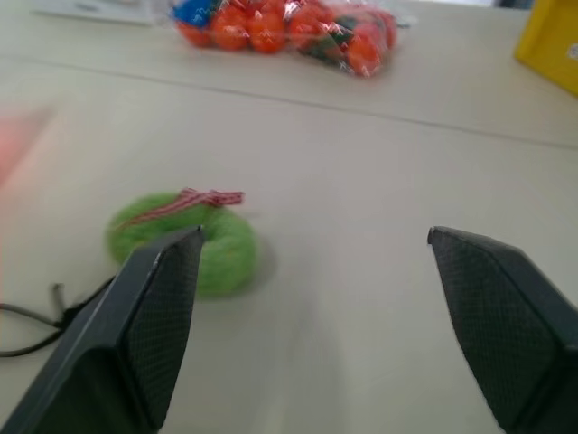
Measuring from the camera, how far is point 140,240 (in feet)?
0.58

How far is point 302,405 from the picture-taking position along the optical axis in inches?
5.38

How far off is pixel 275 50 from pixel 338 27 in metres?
0.07

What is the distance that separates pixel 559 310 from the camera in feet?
0.20

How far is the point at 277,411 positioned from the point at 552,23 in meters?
0.45

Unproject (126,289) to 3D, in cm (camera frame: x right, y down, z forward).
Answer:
(-2.8, 1.3, 6.4)

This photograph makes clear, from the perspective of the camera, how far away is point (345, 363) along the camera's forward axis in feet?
0.49

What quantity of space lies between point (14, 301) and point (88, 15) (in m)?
0.44

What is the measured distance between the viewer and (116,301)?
62mm

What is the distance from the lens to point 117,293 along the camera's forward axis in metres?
0.06

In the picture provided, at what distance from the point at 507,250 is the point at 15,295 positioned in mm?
201

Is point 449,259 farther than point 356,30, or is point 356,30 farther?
point 356,30

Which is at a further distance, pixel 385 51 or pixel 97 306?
pixel 385 51

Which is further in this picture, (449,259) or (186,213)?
(186,213)

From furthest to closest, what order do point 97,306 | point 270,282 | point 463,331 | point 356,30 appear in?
1. point 356,30
2. point 270,282
3. point 463,331
4. point 97,306

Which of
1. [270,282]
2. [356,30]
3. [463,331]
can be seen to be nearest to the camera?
[463,331]

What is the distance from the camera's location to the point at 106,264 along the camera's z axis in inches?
7.21

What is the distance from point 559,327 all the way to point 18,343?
0.19 meters

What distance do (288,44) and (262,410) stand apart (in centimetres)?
37.5

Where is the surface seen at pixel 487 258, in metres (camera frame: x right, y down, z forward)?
(0.042, 0.009, 0.074)

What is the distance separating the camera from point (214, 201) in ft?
0.62

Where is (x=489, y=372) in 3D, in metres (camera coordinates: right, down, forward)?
(0.042, 0.032, 0.073)

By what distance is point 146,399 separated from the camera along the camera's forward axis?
62mm
